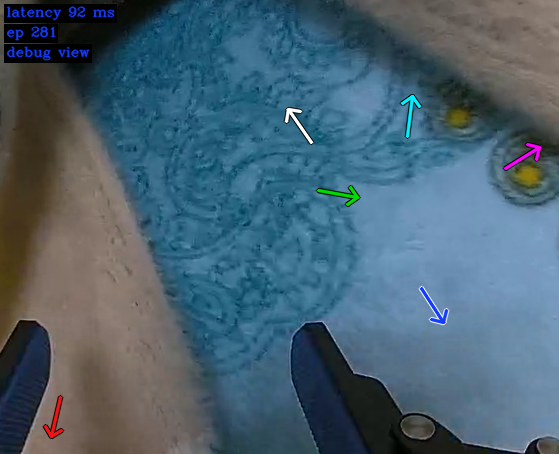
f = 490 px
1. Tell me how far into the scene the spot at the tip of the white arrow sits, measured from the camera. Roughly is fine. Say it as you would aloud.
fifteen centimetres
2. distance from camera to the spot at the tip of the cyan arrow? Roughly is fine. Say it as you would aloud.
fourteen centimetres
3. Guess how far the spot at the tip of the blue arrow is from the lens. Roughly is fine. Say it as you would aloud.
twelve centimetres
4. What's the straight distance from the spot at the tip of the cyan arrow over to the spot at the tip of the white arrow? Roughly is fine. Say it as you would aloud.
four centimetres
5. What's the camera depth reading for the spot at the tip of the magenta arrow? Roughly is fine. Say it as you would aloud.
twelve centimetres
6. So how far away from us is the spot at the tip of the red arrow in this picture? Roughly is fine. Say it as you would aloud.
fourteen centimetres
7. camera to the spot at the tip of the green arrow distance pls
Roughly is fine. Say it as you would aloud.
fourteen centimetres
